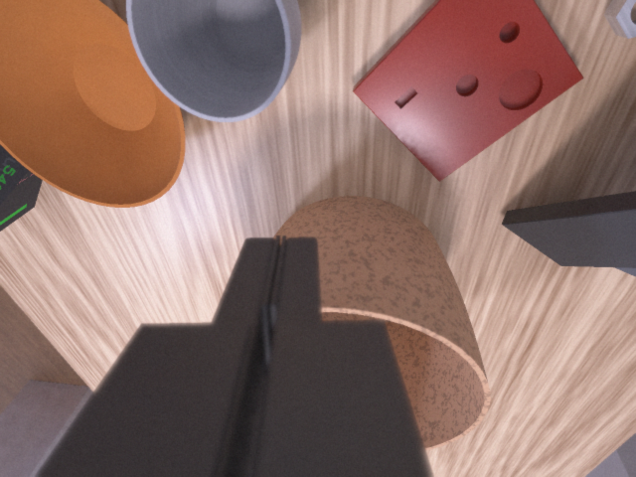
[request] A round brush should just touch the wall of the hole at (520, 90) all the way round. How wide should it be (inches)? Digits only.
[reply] 0.7
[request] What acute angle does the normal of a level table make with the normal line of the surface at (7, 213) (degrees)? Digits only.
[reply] 90
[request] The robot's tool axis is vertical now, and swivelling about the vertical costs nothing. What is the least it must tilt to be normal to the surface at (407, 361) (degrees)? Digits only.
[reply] 84
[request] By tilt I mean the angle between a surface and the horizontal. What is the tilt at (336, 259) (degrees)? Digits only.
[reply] 87
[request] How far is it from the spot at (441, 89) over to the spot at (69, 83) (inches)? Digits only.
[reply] 7.9
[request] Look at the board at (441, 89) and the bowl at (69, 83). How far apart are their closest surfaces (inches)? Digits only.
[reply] 3.2
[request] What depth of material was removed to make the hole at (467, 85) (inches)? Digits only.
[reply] 0.2
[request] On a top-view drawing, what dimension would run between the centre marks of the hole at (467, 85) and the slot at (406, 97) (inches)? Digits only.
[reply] 1.1
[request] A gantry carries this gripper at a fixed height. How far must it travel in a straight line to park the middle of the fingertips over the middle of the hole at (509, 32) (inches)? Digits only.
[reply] 3.7
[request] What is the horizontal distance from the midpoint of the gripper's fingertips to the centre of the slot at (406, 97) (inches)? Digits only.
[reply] 1.8
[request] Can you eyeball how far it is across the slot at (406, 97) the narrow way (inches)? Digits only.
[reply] 0.2
